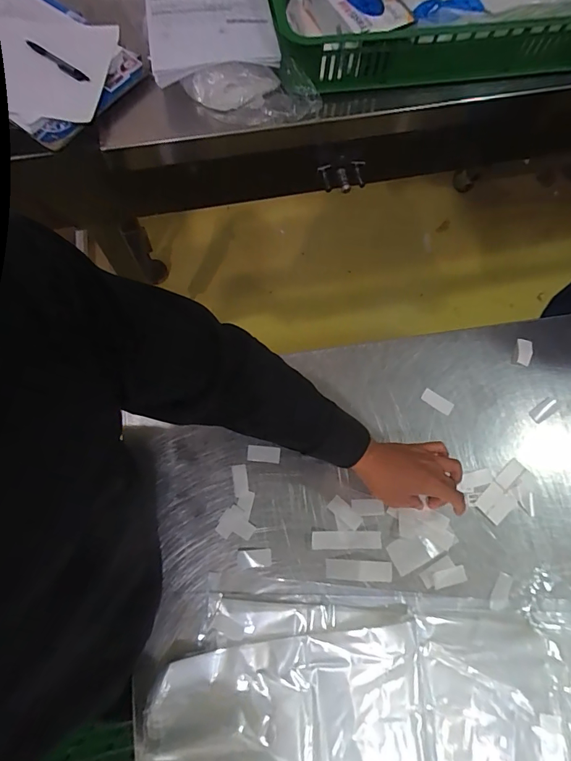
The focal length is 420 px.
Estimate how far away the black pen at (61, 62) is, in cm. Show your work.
Opposite edges: (26, 42), (88, 82)
True size across the line of sight: about 11.7 cm
Size in the image = sqrt((88 - 26)^2 + (82 - 42)^2) = 74 px
Distance = focal length * true size / size in the image = 420 * 11.7 / 74 = 66.4 cm
